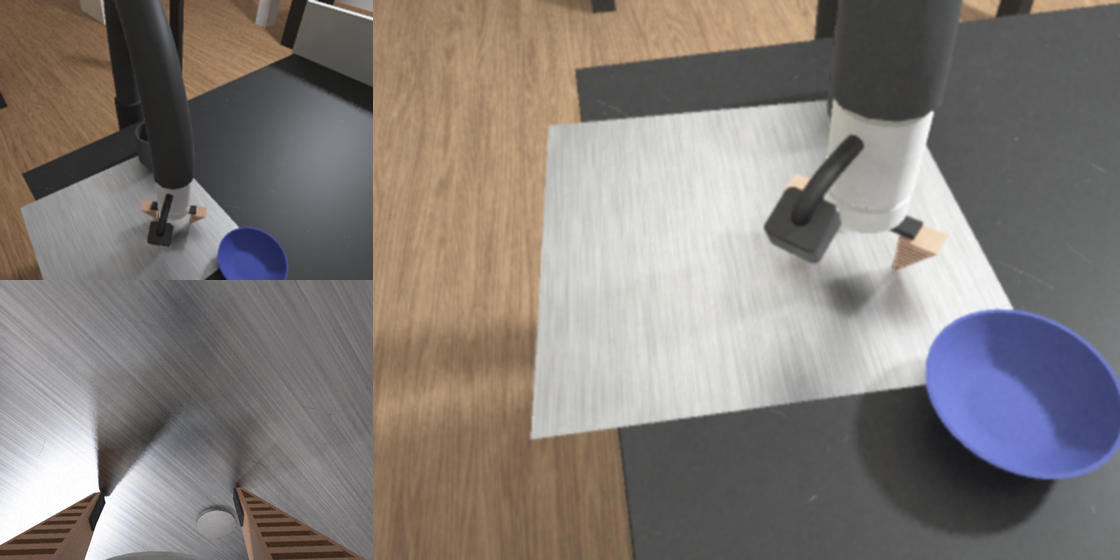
(1) Please tell me the depth of the coin at (215,523) as seen from the camera. Report lengths in millimeters. A rough figure will do. Number only.
Solution: 123
(2) What is the true 3D distance from the coin at (215,523) to the surface at (265,415), in millimeters? A rough figure will do. Number only.
Solution: 68
(3) Taking depth into account, what's the distance between the surface at (94,316) and the surface at (170,476), in millimeters? A rough figure will do. Number only.
Solution: 78
(4) The surface at (213,352) — depth, in millimeters? A rough figure will do. Number only.
Solution: 85
(5) Tell me the distance from the viewpoint to the surface at (94,316). Report lengths in millimeters. A rough figure will do. Number only.
Solution: 79
(6) does the surface at (364,352) sit further than 200 mm away from the lens
Solution: nope
